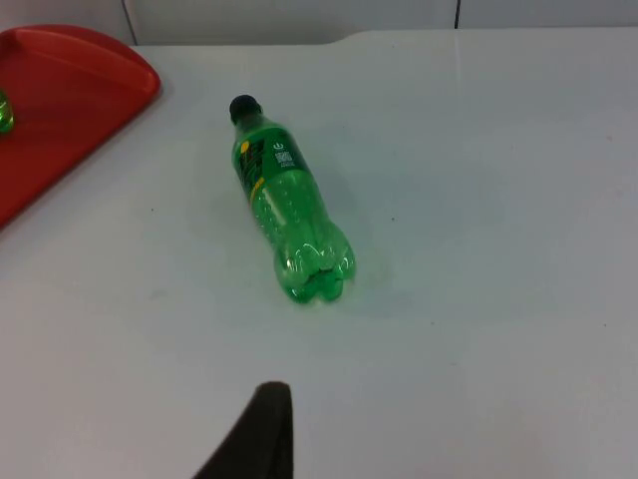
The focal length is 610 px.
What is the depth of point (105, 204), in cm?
56.0
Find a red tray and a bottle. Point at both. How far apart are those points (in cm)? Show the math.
Red tray: pixel (74, 84), depth ≈ 68.0 cm
Bottle: pixel (313, 251), depth ≈ 45.0 cm
Difference in the image plane ≈ 32.6 cm
Depth difference = 68.0 − 45.0 = 23.0 cm
Straight-line distance = √(difference in the image plane² + depth difference²) = √(32.6² + 23.0²) = 39.9 cm
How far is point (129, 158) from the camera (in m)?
0.601
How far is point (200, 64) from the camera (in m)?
0.702
